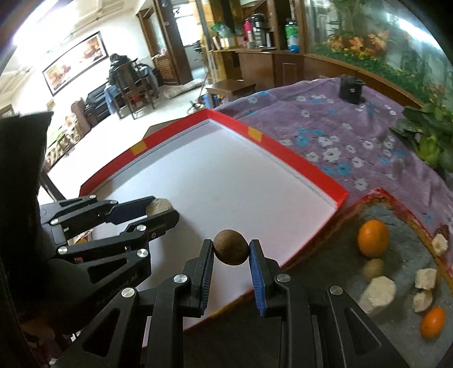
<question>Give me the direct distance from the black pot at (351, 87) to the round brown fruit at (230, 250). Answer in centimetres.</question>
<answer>Roughly 43.0cm in a straight line.</answer>
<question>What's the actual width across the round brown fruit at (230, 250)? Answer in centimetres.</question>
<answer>About 2.4cm across.</answer>
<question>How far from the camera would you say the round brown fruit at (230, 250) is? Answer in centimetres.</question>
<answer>10.8cm.</answer>
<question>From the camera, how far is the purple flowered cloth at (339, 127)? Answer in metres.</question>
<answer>The camera is 0.233m from the purple flowered cloth at (339, 127).</answer>
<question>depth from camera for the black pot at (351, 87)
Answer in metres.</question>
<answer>0.260m or so.</answer>
